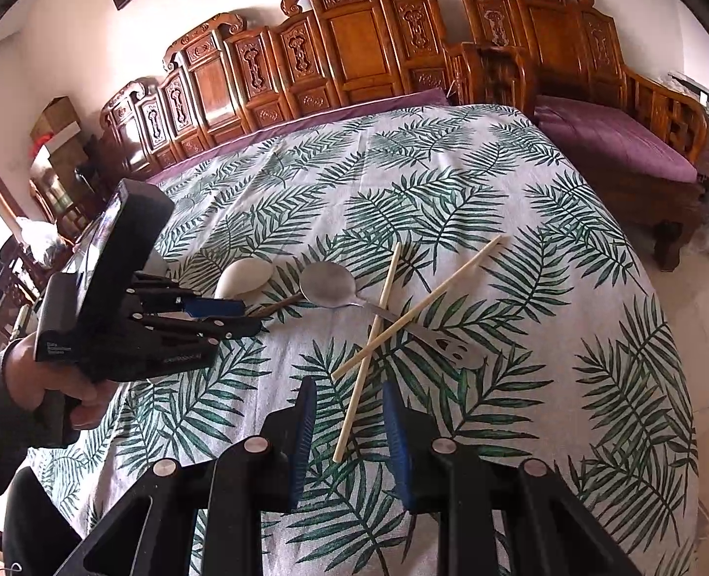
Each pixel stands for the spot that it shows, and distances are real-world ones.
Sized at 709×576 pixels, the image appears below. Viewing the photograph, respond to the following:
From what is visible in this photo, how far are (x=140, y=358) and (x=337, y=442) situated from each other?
0.424ft

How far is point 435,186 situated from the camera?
1.096 feet

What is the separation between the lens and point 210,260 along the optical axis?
1.159 ft

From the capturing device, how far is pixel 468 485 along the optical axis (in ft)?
0.194

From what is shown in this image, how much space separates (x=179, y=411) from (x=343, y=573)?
18.7 centimetres

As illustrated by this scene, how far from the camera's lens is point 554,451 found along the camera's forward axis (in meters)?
0.133

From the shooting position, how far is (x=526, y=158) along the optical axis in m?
0.342

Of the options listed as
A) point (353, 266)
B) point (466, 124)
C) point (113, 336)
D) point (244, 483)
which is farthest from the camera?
point (466, 124)

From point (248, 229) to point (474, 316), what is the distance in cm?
29.4

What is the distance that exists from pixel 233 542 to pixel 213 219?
46.5 cm

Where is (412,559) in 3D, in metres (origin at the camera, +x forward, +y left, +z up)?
(0.113, -0.033, -0.146)

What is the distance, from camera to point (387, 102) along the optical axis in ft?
3.204

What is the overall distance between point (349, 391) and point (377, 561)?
0.114m

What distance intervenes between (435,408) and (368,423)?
0.142 feet

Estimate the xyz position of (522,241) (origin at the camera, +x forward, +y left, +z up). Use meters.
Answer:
(0.246, -0.153, 0.046)

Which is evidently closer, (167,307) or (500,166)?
(167,307)

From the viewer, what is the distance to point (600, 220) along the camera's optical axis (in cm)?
24.0

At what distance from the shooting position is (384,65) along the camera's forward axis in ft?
3.156

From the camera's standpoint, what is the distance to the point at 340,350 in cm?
22.1

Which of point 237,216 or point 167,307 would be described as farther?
point 237,216

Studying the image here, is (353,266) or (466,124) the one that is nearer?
(353,266)

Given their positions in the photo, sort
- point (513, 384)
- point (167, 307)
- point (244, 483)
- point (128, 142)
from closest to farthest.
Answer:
point (244, 483) < point (513, 384) < point (167, 307) < point (128, 142)

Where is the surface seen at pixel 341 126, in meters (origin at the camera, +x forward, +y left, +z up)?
(0.543, 0.024, 0.321)
